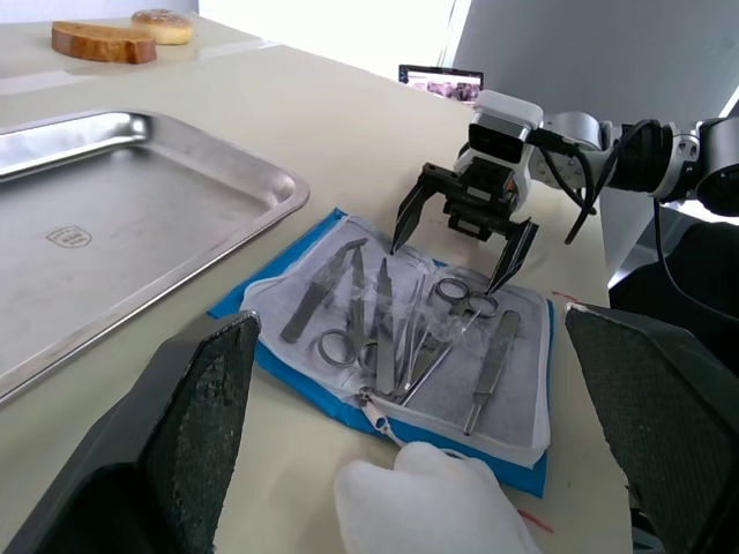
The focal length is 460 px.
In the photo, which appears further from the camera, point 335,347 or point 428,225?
point 428,225

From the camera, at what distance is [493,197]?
35.4 centimetres

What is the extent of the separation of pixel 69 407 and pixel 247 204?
0.656 ft

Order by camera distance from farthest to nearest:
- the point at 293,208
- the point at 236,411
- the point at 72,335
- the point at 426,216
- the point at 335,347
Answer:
the point at 426,216, the point at 293,208, the point at 335,347, the point at 72,335, the point at 236,411

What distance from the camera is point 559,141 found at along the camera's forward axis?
32.5 centimetres

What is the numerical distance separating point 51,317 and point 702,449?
0.270 metres

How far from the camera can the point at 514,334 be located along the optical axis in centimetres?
30.0

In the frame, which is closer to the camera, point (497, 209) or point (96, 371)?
point (96, 371)

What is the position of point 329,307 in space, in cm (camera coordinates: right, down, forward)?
(-2.5, 1.9, 28.3)

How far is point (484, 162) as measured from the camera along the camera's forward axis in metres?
0.348

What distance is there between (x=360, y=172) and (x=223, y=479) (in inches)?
15.93

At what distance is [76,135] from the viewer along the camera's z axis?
35.7cm

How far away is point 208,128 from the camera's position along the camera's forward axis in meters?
0.478

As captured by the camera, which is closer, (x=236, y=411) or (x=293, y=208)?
(x=236, y=411)

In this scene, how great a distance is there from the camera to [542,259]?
39.1 centimetres

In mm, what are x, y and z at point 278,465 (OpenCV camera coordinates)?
(-40, 82, 197)

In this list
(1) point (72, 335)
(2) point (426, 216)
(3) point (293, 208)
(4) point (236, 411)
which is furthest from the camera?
(2) point (426, 216)

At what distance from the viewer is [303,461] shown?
20.1 cm

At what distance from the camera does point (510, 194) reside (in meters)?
0.359

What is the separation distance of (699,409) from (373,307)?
236mm

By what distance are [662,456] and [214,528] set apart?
73 mm

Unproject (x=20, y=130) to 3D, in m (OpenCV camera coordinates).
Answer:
(-0.251, -0.104, 0.319)

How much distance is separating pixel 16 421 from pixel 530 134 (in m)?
0.337
